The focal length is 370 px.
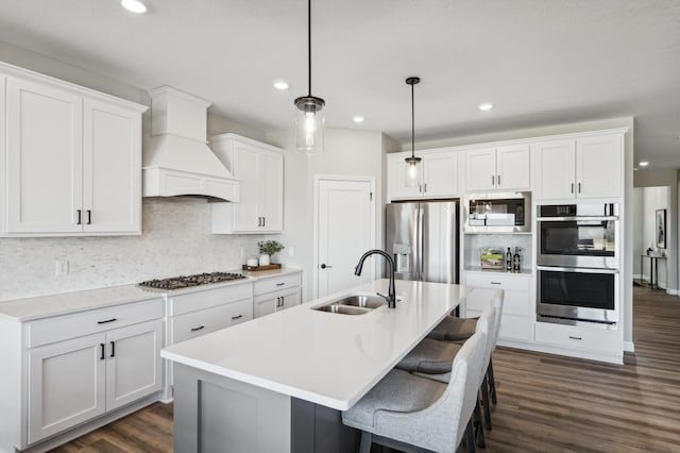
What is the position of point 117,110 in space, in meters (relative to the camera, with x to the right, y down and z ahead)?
(-1.73, -0.90, 2.90)

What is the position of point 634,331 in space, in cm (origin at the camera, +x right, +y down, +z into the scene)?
(397, 141, 504)

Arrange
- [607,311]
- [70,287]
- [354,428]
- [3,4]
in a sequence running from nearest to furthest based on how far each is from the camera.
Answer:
[354,428]
[3,4]
[70,287]
[607,311]

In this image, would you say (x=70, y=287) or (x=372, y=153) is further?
(x=372, y=153)

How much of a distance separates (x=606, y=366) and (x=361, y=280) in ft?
8.80

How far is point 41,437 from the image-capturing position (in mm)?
2285

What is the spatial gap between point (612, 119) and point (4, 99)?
5483mm

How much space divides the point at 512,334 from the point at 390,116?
2.83m

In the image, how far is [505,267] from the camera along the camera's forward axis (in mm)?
4613

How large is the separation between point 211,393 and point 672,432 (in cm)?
304

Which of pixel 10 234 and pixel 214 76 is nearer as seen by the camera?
pixel 10 234

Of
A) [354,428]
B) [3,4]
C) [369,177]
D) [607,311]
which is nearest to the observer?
[354,428]

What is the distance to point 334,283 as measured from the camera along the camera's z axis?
4.67 metres

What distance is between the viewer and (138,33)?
7.93ft

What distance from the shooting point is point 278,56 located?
2760 mm

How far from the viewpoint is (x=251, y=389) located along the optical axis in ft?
4.67

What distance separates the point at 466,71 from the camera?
300 centimetres

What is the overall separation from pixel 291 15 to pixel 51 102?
1727 mm

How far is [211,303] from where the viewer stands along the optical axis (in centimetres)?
329

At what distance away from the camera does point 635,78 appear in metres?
3.08

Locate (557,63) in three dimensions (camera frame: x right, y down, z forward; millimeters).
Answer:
(1642, -1232, 2828)

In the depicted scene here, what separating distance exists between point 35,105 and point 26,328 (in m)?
1.41

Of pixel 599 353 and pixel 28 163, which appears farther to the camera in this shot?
pixel 599 353
